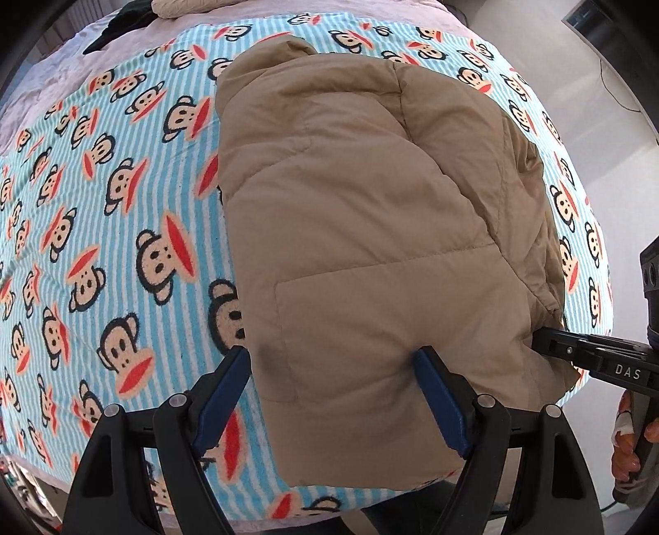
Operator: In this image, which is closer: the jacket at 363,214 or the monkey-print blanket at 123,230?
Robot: Closer: the jacket
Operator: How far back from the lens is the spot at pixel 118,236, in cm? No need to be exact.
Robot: 21 cm, roughly.
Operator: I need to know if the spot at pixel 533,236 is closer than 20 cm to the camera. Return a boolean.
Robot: true
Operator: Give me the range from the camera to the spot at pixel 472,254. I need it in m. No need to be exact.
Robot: 0.12 m or so.
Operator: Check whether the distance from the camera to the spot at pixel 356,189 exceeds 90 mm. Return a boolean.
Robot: true
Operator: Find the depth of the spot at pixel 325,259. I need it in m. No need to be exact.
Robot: Approximately 0.12 m.
